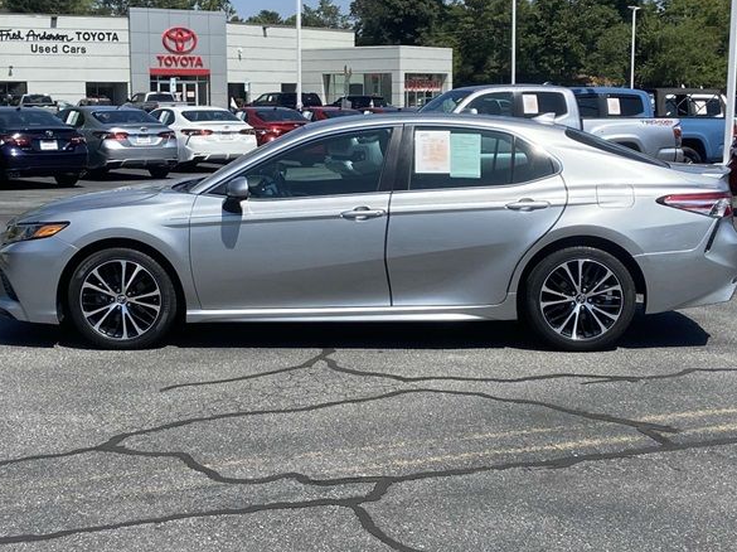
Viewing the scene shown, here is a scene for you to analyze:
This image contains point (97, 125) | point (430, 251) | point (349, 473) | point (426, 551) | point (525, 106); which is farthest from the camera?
point (97, 125)

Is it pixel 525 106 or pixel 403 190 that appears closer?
pixel 403 190

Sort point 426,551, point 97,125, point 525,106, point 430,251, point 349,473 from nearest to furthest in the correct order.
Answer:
point 426,551, point 349,473, point 430,251, point 525,106, point 97,125

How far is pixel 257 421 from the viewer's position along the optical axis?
5.58 metres

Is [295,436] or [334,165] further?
[334,165]

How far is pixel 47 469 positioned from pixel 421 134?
335 cm

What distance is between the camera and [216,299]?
693 cm

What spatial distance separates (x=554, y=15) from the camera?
259 ft

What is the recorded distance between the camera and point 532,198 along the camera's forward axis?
272 inches

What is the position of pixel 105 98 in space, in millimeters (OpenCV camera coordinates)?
(-14704, -9885, 58593)

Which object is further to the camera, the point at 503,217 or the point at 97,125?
the point at 97,125

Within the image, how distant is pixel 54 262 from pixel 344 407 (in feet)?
7.86

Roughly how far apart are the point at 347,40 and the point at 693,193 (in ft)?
238

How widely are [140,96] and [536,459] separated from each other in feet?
154

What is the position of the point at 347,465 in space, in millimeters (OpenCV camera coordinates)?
(-100, 887, 4922)

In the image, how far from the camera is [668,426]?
5.50 m

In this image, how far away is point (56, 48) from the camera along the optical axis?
60.4 m

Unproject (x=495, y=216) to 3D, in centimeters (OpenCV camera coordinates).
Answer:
(83, -39, 688)

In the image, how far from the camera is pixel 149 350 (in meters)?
7.07

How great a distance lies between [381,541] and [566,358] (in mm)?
3081

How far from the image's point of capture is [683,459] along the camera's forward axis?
502cm

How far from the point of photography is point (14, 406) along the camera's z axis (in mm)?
5868

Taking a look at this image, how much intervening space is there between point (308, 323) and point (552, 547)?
140 inches
